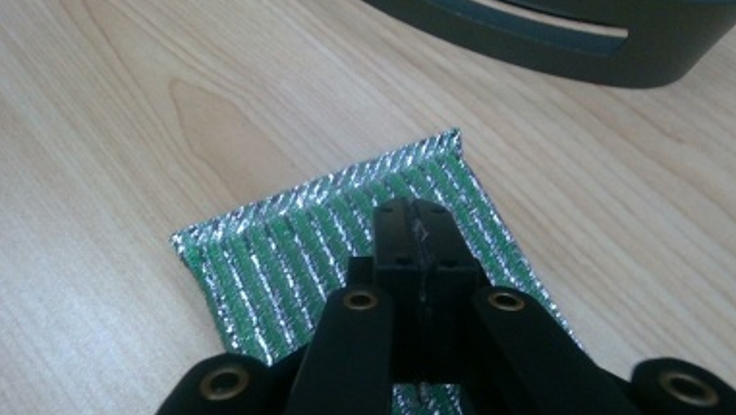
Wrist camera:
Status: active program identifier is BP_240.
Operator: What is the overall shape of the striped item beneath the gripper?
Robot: Roughly square and flat
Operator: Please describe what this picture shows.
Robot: A black gripper is positioned over a green and silver striped pad on a light wood-grain surface, with part of a dark curved object visible at the top.
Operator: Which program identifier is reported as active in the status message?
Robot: BP_240
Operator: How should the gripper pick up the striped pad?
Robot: It should close its fingers gently on an edge or a pinched fold of the pad and then lift it straight up.
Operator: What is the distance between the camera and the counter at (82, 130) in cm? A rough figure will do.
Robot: Maybe 14cm.
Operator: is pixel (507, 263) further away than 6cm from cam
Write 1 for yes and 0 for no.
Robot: 1
